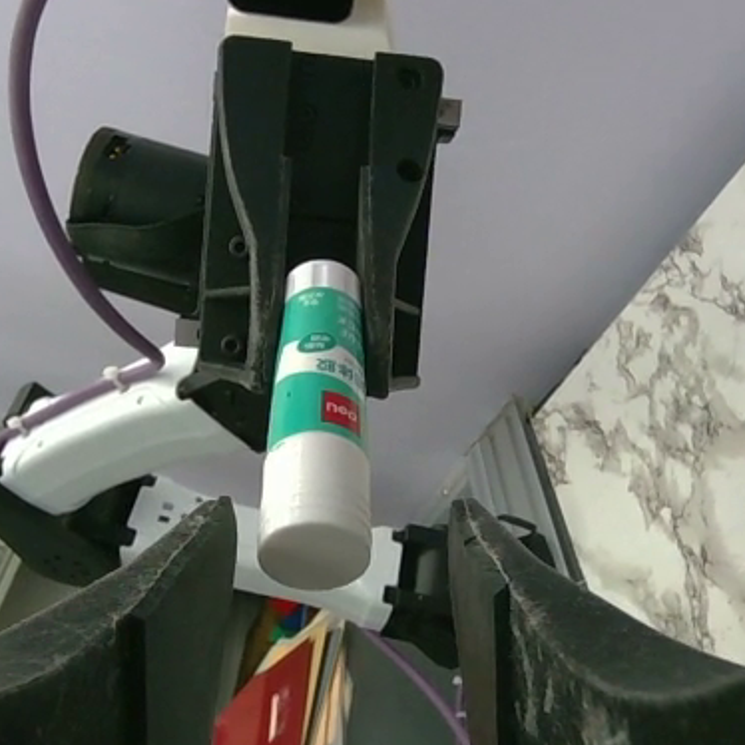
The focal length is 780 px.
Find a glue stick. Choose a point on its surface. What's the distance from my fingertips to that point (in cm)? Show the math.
Where the fingertips would meet: pixel (340, 512), depth ≈ 14.9 cm
Glue stick: pixel (313, 512), depth ≈ 12.7 cm
Ahead = object depth - fingertip depth = 12.7 - 14.9 = -2.2 cm
Right of the fingertips ≈ -0.3 cm
Down from the fingertips ≈ -0.3 cm
Straight-line distance = √(ahead² + right² + down²) = √((-2.2)² + (-0.3)² + (-0.3)²) = 2.2 cm
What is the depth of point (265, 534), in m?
0.129
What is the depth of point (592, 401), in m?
0.710
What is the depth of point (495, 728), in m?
0.090
